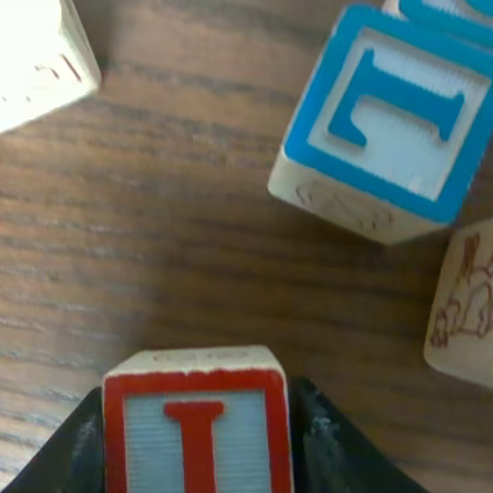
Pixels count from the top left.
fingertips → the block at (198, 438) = 1.9 centimeters
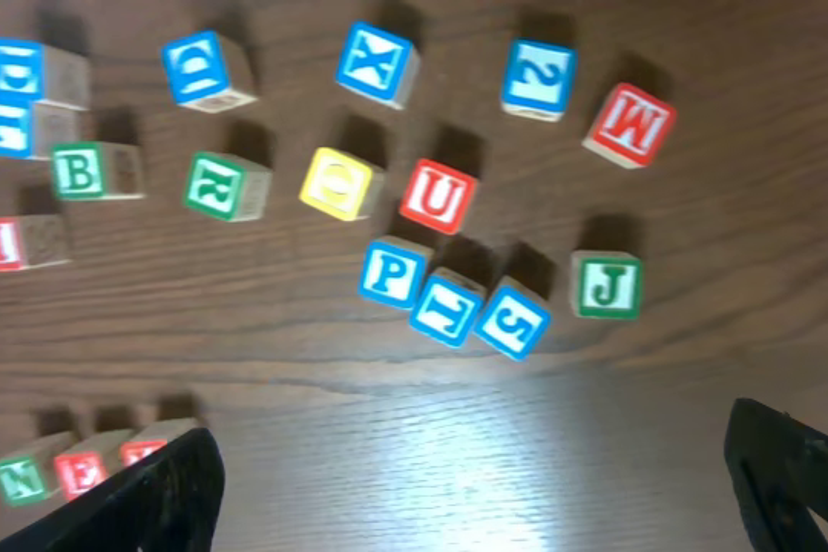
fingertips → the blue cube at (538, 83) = 19.0 centimeters
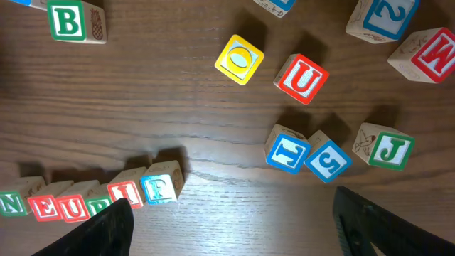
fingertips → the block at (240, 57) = 12.3 centimeters
